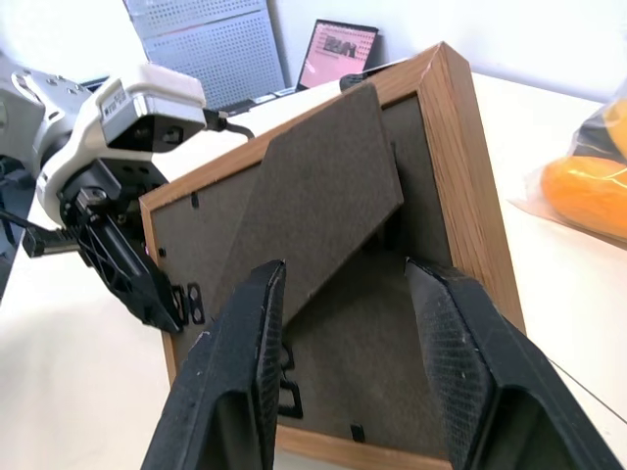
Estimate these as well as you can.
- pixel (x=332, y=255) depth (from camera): 11.0 centimetres
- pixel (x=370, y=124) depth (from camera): 10.1 centimetres
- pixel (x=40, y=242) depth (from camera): 19.9 centimetres
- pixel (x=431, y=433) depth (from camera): 10.9 centimetres
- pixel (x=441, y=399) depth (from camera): 7.5 centimetres
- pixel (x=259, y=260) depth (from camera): 13.2 centimetres
